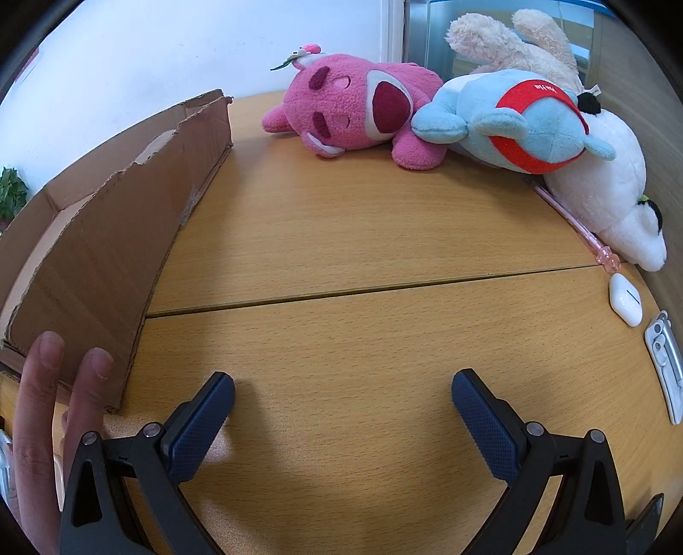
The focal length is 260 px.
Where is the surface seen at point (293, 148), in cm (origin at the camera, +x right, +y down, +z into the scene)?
(-5.5, -17.1, 26.6)

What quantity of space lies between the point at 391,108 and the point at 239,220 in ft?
0.554

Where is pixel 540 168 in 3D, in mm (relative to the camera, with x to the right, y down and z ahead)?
(152, -99, 142)

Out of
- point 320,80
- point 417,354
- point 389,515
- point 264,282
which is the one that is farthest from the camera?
point 320,80

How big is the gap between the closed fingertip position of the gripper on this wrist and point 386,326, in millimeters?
30

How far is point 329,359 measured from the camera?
0.121 m

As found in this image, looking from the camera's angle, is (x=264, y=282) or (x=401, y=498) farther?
(x=264, y=282)

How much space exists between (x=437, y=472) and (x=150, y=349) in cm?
16.1

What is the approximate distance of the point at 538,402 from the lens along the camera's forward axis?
10.0 cm

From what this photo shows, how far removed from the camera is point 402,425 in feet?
0.332

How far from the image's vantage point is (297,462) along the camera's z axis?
0.092 metres

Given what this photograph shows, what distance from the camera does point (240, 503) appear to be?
3.13 inches

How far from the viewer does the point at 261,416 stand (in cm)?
10.4

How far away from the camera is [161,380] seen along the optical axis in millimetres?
111

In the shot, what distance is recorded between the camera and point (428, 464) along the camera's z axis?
9.0 cm

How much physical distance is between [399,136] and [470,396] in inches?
9.13

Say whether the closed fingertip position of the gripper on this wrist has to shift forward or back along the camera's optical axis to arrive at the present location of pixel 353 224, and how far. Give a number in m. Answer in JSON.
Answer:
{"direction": "forward", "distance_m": 0.048}

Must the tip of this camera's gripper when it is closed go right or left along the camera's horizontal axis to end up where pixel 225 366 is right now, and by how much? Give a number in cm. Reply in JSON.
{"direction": "left", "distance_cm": 5.8}

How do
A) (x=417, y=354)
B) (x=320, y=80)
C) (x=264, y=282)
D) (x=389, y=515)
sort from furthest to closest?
(x=320, y=80)
(x=264, y=282)
(x=417, y=354)
(x=389, y=515)

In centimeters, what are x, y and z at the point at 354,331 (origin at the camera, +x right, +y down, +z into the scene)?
(0.6, 1.7, 12.9)

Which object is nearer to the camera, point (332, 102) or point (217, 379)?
point (217, 379)

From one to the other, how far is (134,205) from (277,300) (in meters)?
0.112

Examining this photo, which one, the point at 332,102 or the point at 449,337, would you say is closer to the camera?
the point at 449,337

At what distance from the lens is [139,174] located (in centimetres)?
11.6

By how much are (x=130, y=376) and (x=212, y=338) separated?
0.198ft

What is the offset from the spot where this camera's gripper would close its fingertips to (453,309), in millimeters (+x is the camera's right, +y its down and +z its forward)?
(59, -30, 6)

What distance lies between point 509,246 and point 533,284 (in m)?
0.037
